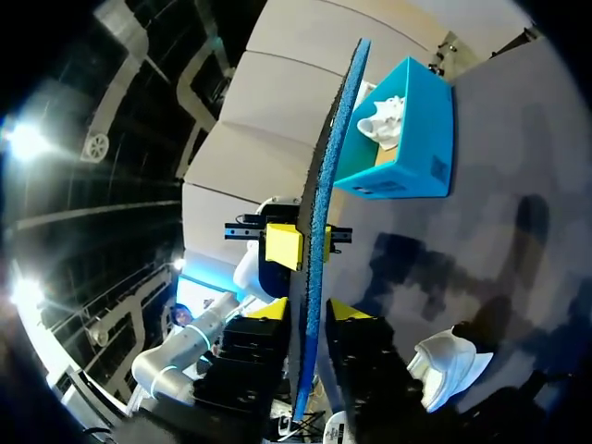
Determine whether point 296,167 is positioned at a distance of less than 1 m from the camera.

No

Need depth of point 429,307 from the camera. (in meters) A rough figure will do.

0.3

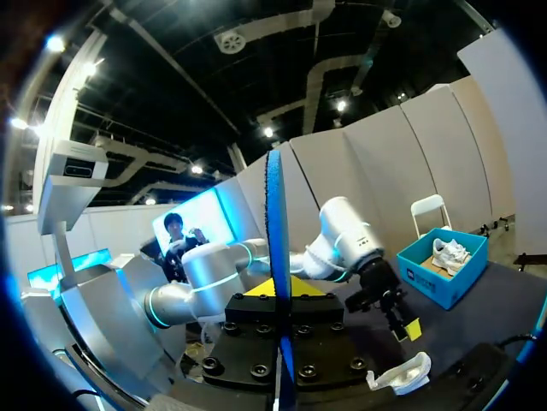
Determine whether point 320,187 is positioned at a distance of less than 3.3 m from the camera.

Yes

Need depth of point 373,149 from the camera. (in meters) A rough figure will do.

1.8

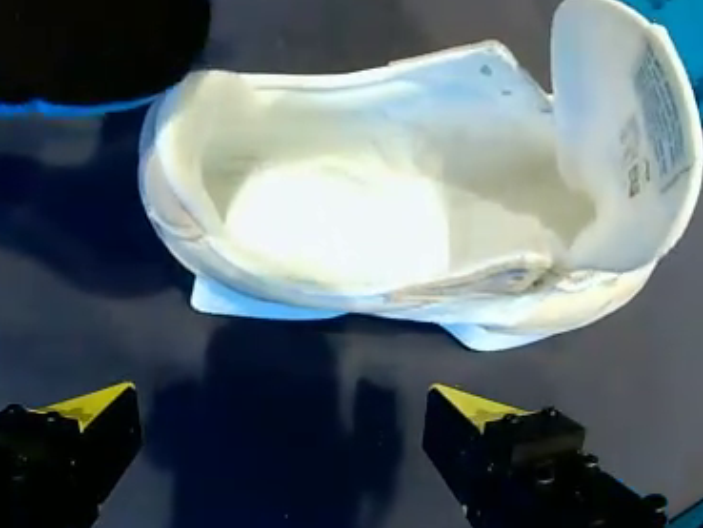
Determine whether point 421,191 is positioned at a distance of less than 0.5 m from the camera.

Yes

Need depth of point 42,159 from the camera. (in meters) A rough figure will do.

0.2

